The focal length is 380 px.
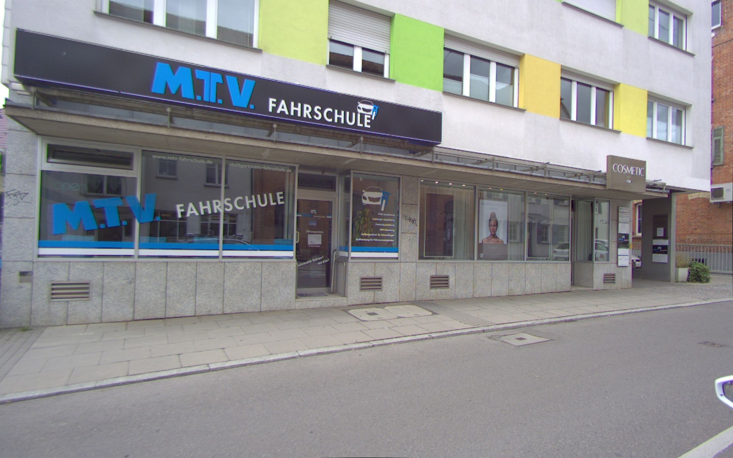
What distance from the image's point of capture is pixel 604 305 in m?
8.18

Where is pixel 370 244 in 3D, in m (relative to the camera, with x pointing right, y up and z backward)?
(0.02, -0.32, -9.47)

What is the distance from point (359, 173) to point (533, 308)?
14.9 ft

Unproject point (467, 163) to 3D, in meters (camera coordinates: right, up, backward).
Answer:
(2.01, 1.34, -7.65)

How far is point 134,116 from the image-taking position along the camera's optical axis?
5.21 meters

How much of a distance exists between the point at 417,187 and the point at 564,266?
4.76 m

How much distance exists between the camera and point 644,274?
564 inches

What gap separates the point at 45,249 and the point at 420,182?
7.22m

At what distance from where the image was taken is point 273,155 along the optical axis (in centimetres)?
693

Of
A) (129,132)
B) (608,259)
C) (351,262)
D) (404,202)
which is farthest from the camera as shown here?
(608,259)

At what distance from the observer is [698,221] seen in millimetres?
18924

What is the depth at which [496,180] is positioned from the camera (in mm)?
9025

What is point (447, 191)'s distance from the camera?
912 cm

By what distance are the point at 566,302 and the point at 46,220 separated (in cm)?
972

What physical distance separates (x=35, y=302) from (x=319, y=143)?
4825mm

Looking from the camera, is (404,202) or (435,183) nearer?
(404,202)

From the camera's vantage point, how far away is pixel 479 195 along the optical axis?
947cm

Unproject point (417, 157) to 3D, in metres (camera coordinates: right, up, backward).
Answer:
(0.93, 1.36, -7.19)

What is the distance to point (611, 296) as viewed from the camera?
9166 mm

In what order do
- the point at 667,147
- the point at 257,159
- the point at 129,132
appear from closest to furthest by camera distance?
the point at 129,132
the point at 257,159
the point at 667,147

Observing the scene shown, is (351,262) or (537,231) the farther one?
(537,231)

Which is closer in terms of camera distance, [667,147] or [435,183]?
[435,183]

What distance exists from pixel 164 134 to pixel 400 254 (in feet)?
16.0
